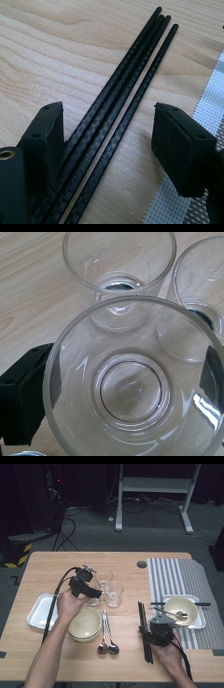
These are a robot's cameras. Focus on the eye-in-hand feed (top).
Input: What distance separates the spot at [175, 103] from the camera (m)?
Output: 0.125
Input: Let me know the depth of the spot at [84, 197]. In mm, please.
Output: 92
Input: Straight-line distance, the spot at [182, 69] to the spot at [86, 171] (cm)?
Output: 8.9
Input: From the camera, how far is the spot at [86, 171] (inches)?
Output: 3.9
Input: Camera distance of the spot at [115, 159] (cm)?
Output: 10.4
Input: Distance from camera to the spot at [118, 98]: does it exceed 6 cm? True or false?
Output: True
